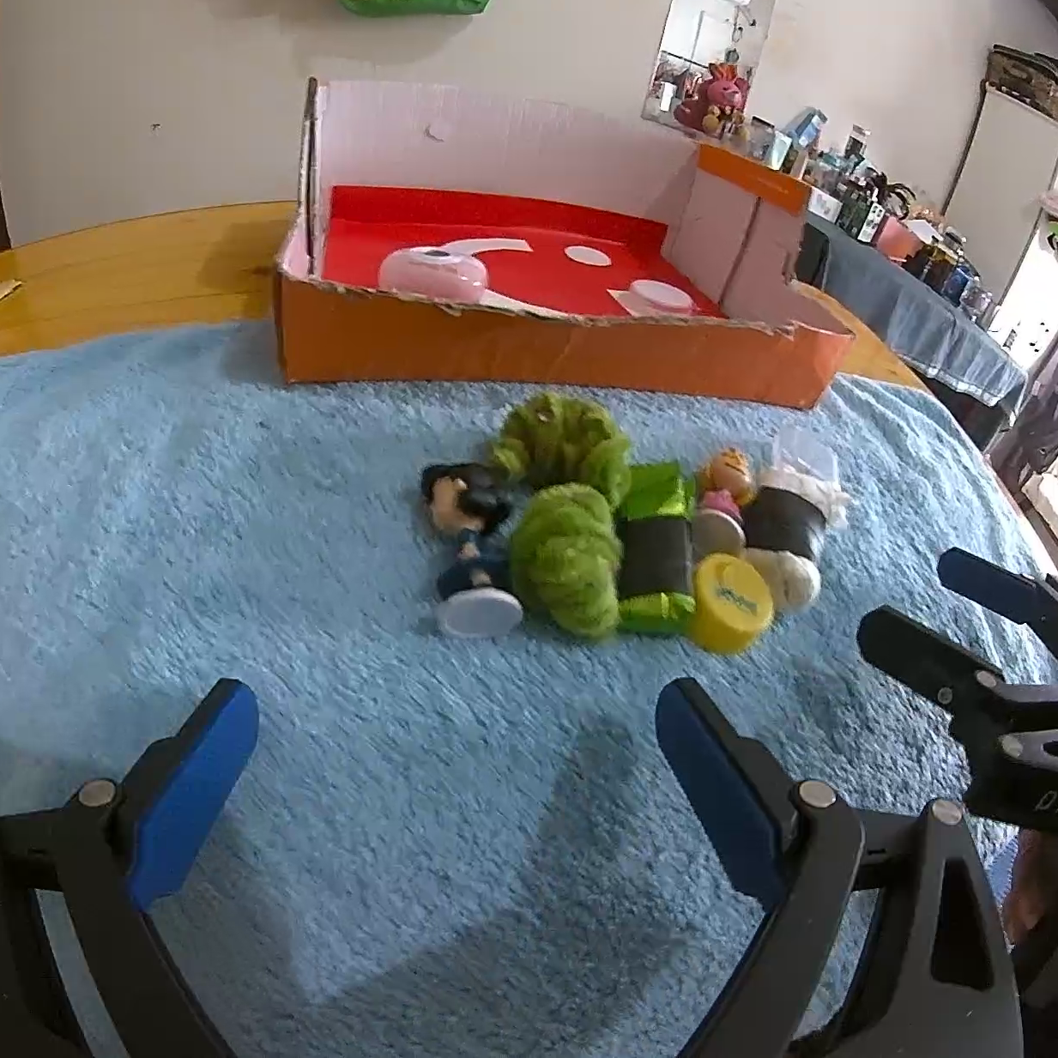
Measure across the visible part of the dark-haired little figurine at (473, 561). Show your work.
Actual size ≈ 5.0 cm
Opposite edges: (462, 464), (482, 637)
Size in pixels = √((482 - 462)² + (637 - 464)²) = 174 px
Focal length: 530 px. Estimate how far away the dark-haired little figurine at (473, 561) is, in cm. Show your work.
Depth = focal length × actual size / size in pixels = 530 × 5.0 / 174 = 15.2 cm
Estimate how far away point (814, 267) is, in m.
0.68
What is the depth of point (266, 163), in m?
1.00
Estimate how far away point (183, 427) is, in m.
0.17
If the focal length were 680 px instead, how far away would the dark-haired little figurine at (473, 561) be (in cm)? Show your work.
Depth = focal length × actual size / size in pixels = 680 × 5.0 / 174 = 19.5 cm
